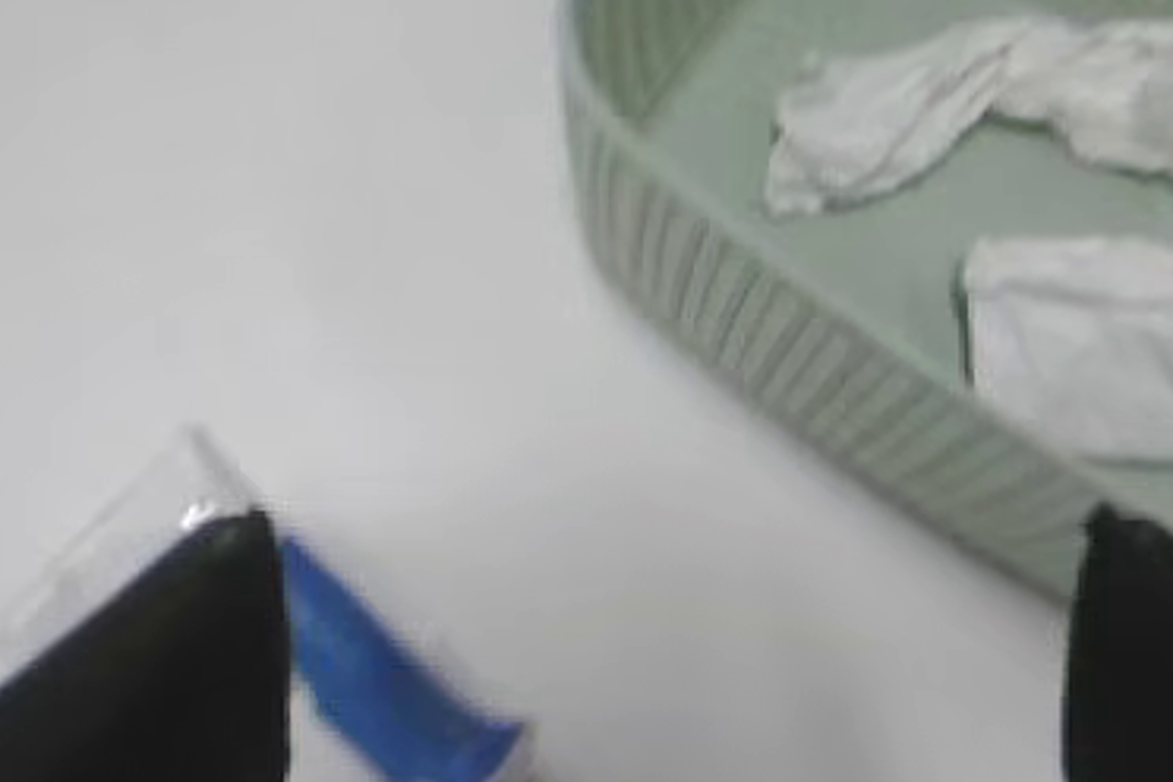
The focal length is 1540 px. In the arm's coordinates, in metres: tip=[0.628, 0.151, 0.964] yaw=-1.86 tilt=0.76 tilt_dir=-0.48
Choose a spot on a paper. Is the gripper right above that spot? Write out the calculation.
Paper: pixel (1117, 348)
Where the gripper would land: (484, 766)
Gap right in the picture ≈ 0.133 m
Gap up in the picture ≈ 0.087 m
Picture right, in the arm's axes = (cos(yaw), sin(yaw)) = (cos(-1.86), sin(-1.86)) = (-0.285, -0.958)
Picture up, in the arm's axes = (-sin(yaw), cos(yaw)) = (0.958, -0.285)
Move = gap right · picture right + gap up · picture up = 0.133 · (-0.285, -0.958) + 0.087 · (0.958, -0.285) = (0.045, -0.152) m
Goal = tip + move = (0.628, 0.151) + (0.045, -0.152) = (0.673, -0.001) m
Length of the move = √(0.045² + (-0.152)²) = 0.159 m
Lined up (within 0.02 m)? 0.159 ≥ 0.02, so no
